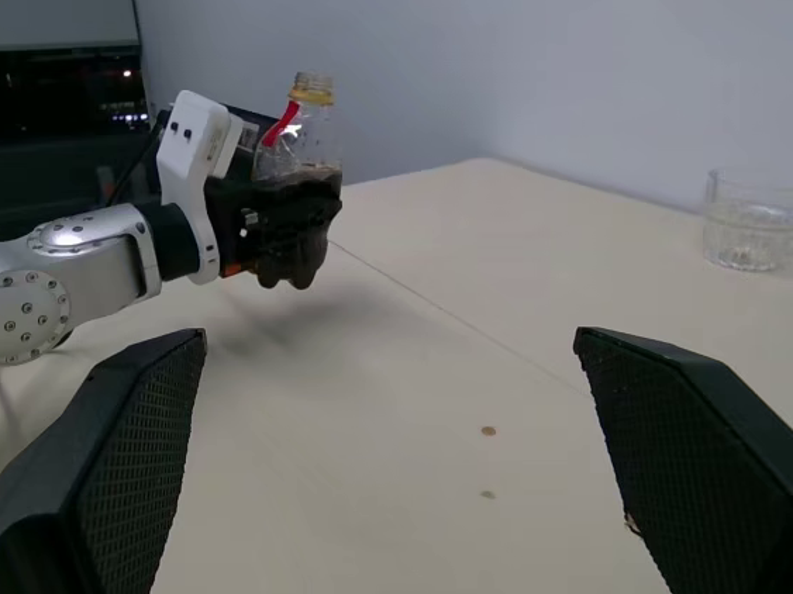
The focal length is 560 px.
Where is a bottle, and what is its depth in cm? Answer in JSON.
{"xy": [300, 151], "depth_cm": 36.2}
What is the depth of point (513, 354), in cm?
38.8
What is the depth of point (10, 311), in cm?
27.4
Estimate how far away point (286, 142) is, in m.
0.357
